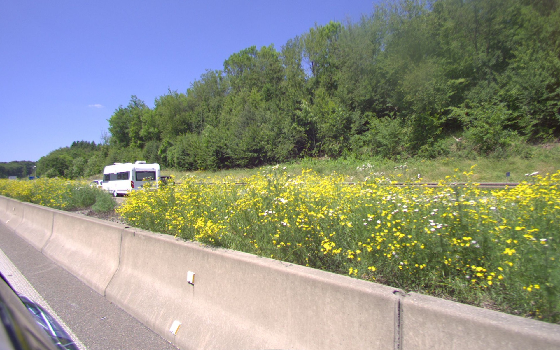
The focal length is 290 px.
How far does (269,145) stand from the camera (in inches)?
1571

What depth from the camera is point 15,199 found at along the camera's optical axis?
9.78 m

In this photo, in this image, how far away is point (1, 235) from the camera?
793 cm

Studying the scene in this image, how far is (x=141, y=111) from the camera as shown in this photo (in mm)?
68559

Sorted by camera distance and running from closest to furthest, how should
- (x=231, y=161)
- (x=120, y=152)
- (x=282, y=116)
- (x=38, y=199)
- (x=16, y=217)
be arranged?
(x=38, y=199) → (x=16, y=217) → (x=231, y=161) → (x=282, y=116) → (x=120, y=152)

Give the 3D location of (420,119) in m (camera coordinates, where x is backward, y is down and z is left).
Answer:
(-28.37, -5.16, -14.13)

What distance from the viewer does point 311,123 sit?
38.1 meters

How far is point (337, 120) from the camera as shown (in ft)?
114

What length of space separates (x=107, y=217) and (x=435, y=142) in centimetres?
2932

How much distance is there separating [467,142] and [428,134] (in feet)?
14.1

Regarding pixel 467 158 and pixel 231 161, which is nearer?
pixel 467 158

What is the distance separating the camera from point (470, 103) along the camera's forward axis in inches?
1159

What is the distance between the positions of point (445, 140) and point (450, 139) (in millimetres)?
576

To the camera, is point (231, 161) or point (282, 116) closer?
point (231, 161)

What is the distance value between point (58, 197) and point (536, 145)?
32.5 meters

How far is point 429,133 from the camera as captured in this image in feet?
91.0

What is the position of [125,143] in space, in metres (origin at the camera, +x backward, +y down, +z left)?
(-79.52, -8.22, 41.02)

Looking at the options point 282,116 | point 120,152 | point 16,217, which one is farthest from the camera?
point 120,152

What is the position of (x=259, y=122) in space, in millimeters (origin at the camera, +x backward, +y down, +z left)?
(-43046, -7372, 2395)

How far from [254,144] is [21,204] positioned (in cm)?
3097

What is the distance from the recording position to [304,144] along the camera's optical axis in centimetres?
4012

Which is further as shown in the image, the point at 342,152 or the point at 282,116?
the point at 282,116

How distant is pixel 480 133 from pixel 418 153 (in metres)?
5.28
